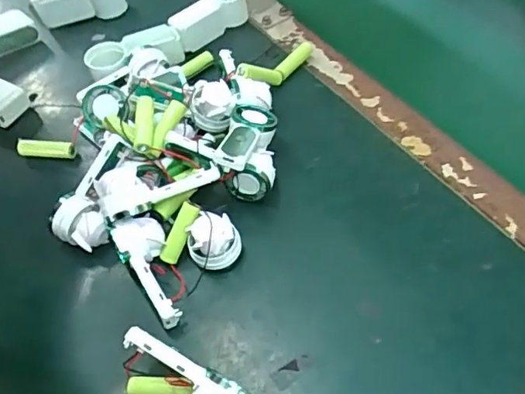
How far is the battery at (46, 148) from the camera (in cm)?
48.6
